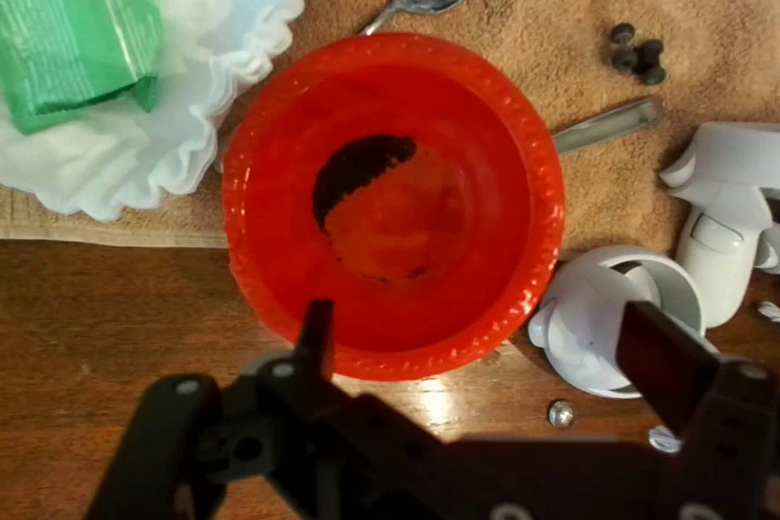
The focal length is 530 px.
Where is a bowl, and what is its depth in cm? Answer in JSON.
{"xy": [392, 303], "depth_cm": 26.7}
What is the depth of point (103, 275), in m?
0.282
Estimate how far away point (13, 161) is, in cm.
23.2
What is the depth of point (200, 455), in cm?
9.9
